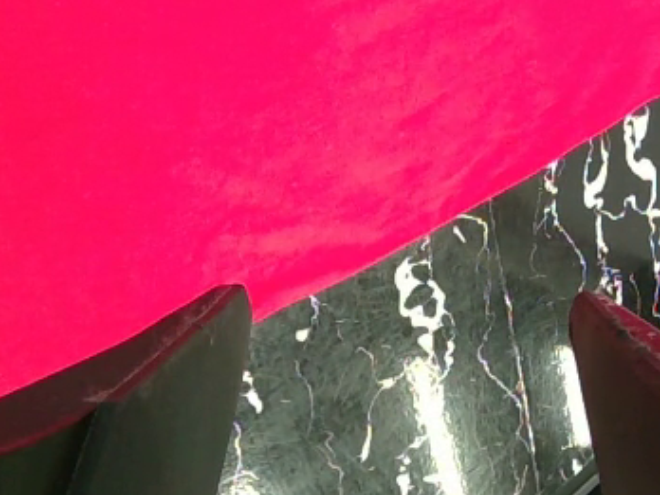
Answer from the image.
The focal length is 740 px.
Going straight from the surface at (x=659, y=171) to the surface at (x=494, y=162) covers 15 cm.
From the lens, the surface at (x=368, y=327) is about 34 cm away.
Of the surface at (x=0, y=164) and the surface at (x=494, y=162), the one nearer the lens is the surface at (x=0, y=164).
